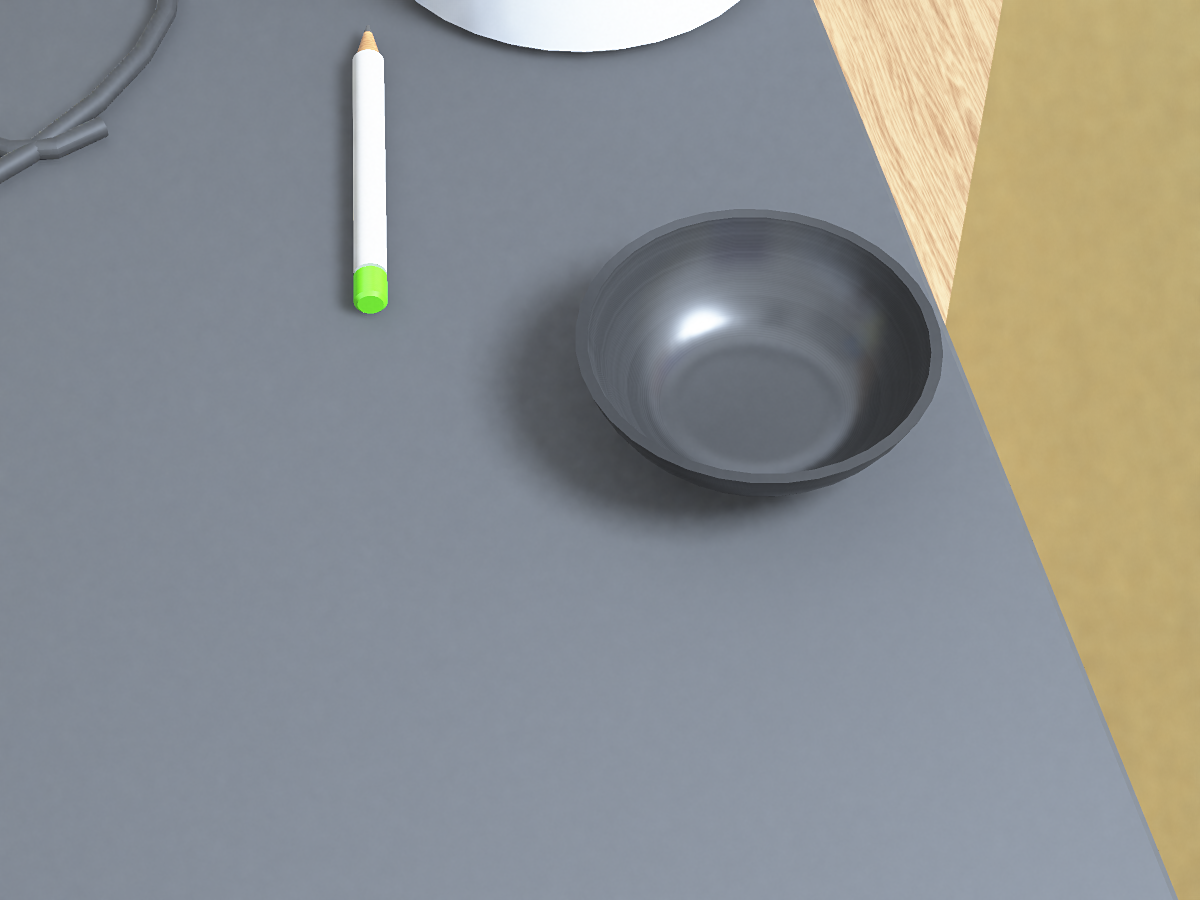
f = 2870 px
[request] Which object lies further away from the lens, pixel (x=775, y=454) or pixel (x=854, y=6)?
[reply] pixel (x=854, y=6)
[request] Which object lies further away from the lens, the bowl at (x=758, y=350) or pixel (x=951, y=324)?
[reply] pixel (x=951, y=324)
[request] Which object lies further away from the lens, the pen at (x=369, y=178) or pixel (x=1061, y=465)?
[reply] pixel (x=1061, y=465)
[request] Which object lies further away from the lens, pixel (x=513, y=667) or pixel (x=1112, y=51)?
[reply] pixel (x=1112, y=51)
